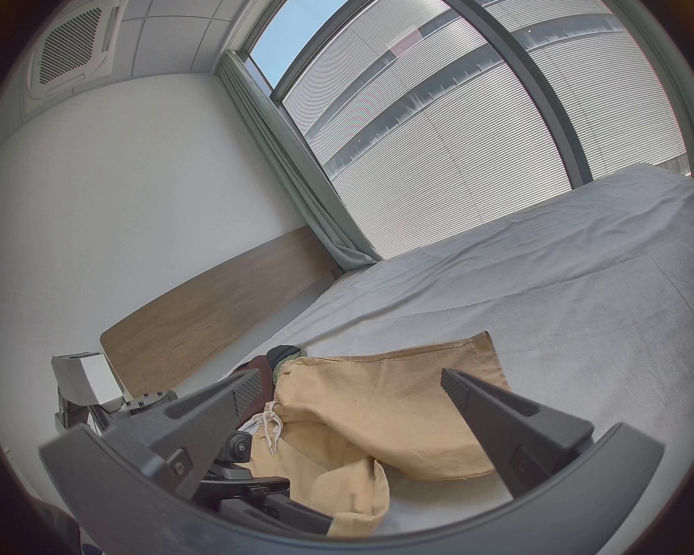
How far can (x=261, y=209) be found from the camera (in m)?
1.248

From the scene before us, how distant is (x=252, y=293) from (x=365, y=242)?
2.548 ft

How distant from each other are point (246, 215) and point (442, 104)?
1.339 meters

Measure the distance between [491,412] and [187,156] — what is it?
64.93 inches

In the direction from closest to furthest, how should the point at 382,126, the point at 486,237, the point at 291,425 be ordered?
the point at 291,425 → the point at 486,237 → the point at 382,126

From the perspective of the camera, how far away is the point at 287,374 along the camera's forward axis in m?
0.427

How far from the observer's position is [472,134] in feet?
2.471

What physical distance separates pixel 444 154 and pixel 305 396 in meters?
1.200

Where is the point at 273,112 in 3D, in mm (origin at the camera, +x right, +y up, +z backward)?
(-536, 1193, -1106)

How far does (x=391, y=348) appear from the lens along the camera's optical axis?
0.411 m

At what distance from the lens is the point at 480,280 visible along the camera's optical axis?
0.439 meters

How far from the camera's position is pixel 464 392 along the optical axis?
0.217ft

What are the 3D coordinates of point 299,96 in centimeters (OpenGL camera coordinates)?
(-38.0, 141.2, -116.5)

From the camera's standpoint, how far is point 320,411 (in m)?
0.265

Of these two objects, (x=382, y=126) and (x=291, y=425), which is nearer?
(x=291, y=425)

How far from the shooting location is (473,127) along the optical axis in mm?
731

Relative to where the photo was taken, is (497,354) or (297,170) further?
(297,170)

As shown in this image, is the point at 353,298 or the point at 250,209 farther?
the point at 250,209

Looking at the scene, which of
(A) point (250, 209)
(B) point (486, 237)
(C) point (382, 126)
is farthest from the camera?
(A) point (250, 209)

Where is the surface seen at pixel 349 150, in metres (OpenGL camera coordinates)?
(0.016, 0.843, -1.154)

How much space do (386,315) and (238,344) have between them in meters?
0.806

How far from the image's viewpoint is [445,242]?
898 millimetres

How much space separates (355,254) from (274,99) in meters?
1.494
